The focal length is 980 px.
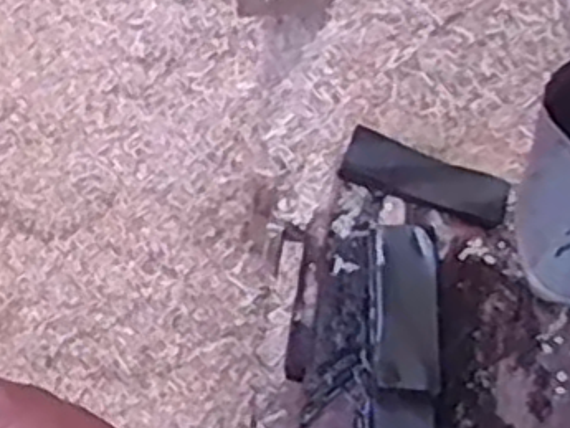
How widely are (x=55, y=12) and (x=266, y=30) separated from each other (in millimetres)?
379

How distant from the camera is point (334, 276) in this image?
907mm

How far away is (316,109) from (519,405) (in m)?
0.357

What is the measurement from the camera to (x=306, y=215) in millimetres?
991

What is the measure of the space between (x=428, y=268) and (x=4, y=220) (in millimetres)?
816

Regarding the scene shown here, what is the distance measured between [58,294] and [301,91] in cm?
58.2

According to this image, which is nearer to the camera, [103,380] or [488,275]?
[488,275]

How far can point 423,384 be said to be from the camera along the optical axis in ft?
2.639

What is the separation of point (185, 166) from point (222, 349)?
27.0cm

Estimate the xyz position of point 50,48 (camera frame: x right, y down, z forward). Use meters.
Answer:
(-0.353, -0.249, 1.454)

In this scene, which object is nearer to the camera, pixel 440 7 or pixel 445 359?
pixel 445 359

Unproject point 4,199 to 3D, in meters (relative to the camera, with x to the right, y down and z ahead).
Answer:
(-0.428, -0.024, 1.460)

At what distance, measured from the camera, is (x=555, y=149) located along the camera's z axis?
820 mm

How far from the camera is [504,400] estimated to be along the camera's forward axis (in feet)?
2.772

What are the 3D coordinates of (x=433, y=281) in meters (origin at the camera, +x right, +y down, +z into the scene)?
(0.127, 0.059, 0.868)

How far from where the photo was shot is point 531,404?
0.843m

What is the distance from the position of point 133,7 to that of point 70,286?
1.357 feet

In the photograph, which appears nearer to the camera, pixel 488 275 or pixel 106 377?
pixel 488 275

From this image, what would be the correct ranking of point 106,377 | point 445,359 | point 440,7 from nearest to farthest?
point 445,359 < point 440,7 < point 106,377

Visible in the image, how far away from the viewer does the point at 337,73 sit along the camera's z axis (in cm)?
100.7

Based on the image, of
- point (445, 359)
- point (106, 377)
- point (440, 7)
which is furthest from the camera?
point (106, 377)

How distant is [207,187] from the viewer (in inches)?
52.07

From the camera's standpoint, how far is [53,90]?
56.35 inches
